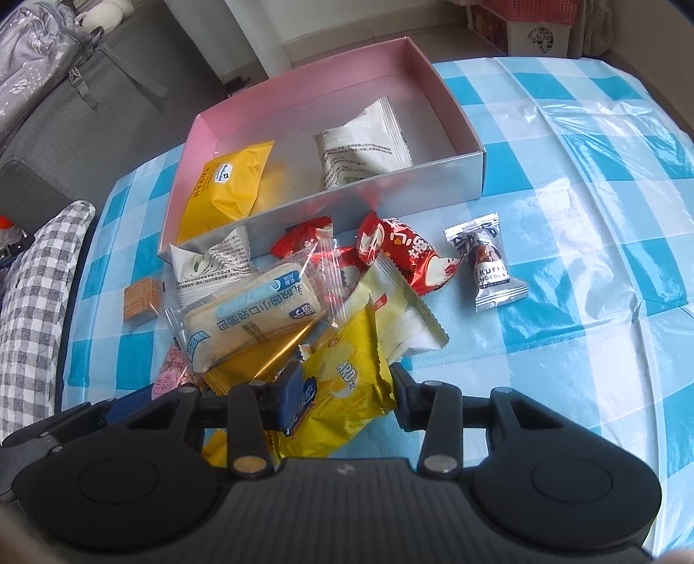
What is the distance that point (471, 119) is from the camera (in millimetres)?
239

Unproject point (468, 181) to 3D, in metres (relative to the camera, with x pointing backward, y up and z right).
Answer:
(-0.192, 0.075, 0.081)

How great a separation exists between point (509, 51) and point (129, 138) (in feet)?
3.42

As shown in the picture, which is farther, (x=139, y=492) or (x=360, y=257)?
(x=360, y=257)

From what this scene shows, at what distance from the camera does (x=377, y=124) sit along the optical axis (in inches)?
7.92

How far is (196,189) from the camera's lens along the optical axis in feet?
0.77

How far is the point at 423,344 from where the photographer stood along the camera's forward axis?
15.7cm

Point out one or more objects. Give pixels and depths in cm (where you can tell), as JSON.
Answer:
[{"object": "clear-wrapped cream bun", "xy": [252, 308]}, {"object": "white packet", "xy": [208, 265], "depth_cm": 20.9}, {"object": "yellow chip packet", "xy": [347, 391], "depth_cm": 13.2}, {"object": "silver truffle chocolate", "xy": [486, 269], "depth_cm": 17.1}, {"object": "gold packet", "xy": [260, 356], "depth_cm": 19.1}]

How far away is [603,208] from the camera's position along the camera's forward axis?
0.18 m

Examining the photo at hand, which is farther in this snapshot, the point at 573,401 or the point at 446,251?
the point at 446,251

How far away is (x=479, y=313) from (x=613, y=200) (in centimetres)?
15.2

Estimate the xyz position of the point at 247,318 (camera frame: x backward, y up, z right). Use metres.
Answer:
(-0.184, -0.013, -0.057)

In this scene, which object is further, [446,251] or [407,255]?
[446,251]

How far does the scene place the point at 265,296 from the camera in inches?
7.05

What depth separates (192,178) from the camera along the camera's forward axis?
284mm

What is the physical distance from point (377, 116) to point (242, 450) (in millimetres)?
219

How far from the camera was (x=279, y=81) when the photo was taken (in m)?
0.28

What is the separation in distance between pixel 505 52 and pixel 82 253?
1.17 m
